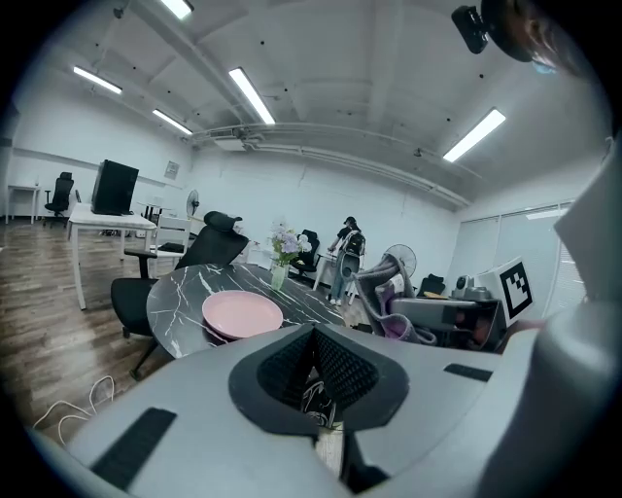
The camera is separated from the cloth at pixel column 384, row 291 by 15 cm.
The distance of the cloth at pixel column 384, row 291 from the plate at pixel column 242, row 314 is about 45 cm.
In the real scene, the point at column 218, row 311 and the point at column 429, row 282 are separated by 358 cm, point to point.
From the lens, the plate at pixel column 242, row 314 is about 44 cm away.
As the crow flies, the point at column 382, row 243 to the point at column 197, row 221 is 414 cm.
